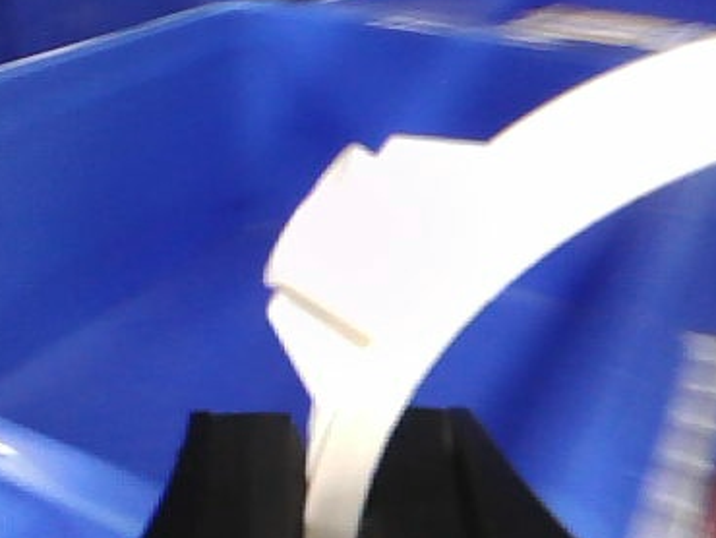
what's the real distance the spot at pixel (x=353, y=316) to the spot at pixel (x=8, y=208)
Answer:
398 mm
Point to an open blue plastic bin.
Answer:
(x=0, y=196)
Is it more than 300 mm from the camera to the spot at pixel (x=275, y=33)? (yes/no)
Answer:
yes
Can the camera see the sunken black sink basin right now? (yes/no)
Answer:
no
